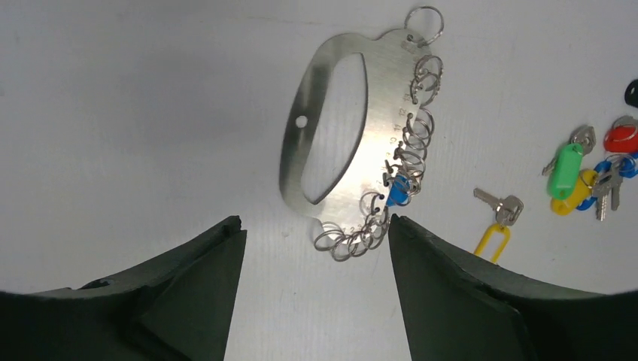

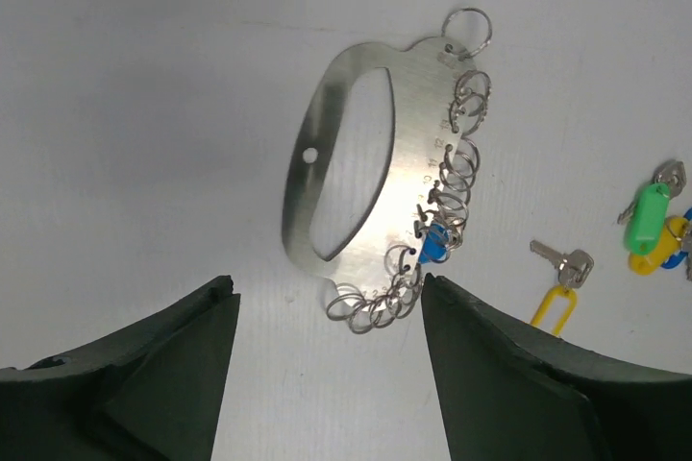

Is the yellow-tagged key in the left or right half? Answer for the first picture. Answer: right
